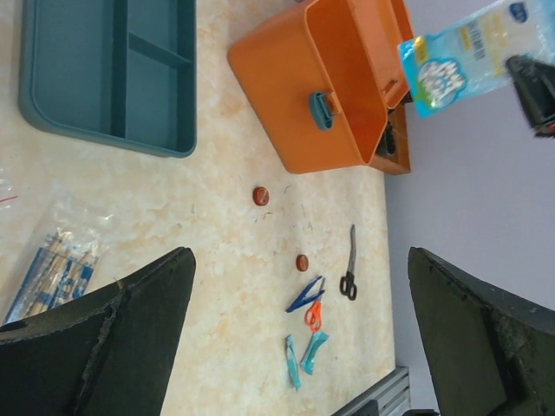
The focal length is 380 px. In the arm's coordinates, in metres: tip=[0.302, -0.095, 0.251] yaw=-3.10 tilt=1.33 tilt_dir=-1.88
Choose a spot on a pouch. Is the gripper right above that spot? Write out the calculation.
Pouch: pixel (489, 48)
Where the gripper would land: (49, 282)
Error right in the image: about 0.280 m
Error up in the image: about 0.260 m
Image right, in the arm's axes = (cos(yaw), sin(yaw)) = (cos(-3.10), sin(-3.10)) = (-0.999, -0.042)
Image up, in the arm's axes = (-sin(yaw), cos(yaw)) = (0.042, -0.999)
Move = error right * image right + error up * image up = 0.280 * (-0.999, -0.042) + 0.260 * (0.042, -0.999) = (-0.269, -0.272) m
Goal = tip + move = (0.302, -0.095) + (-0.269, -0.272) = (0.033, -0.367) m
Length of the move = sqrt((-0.269)^2 + (-0.272)^2) = 0.383 m
Lined up (within 0.02 m)? 0.383 >= 0.02, so no
